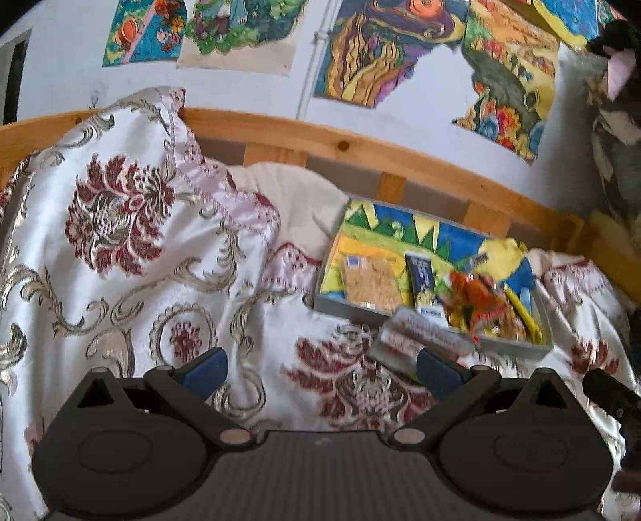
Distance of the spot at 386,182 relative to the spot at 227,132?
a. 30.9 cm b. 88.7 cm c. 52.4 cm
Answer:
a. 30.9 cm
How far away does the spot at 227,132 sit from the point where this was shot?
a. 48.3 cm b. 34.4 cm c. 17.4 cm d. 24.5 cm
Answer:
a. 48.3 cm
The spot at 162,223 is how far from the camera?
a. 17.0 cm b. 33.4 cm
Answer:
b. 33.4 cm
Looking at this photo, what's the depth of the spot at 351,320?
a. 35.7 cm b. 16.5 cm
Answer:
a. 35.7 cm
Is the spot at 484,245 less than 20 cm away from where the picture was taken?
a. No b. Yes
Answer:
a. No
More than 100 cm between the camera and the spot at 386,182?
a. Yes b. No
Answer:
b. No
